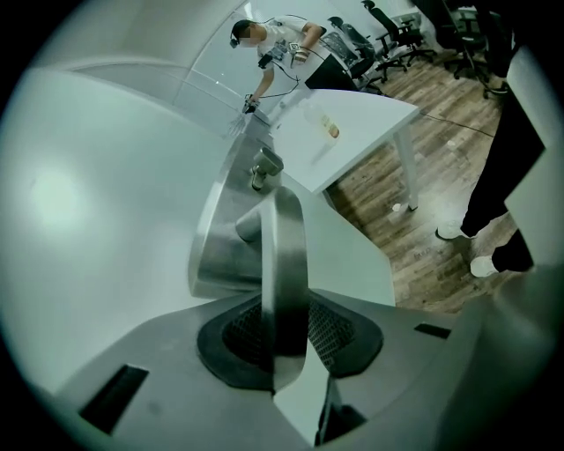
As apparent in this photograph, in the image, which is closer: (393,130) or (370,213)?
(393,130)

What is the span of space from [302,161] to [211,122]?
561 mm

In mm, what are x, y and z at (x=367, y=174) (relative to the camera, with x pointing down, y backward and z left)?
(-465, -1091, -789)

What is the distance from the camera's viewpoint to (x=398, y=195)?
83.0 cm

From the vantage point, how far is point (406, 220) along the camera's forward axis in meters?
0.741

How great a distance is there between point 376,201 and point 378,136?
0.796 m

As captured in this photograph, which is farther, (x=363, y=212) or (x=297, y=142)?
(x=363, y=212)

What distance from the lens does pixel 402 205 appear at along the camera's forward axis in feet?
2.596

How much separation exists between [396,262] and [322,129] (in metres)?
0.910

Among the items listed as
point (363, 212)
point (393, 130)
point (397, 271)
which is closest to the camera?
point (393, 130)

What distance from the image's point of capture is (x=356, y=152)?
0.372 metres

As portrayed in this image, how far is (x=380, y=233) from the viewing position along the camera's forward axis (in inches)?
34.02

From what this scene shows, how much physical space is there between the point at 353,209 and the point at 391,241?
0.431m

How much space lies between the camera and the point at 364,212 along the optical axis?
3.333ft

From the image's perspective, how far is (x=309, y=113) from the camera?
0.368m

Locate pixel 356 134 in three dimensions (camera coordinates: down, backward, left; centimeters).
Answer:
(-32.7, -39.4, -26.3)

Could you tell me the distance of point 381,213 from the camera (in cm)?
90.3

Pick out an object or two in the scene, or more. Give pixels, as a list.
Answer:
- handle (284,256)
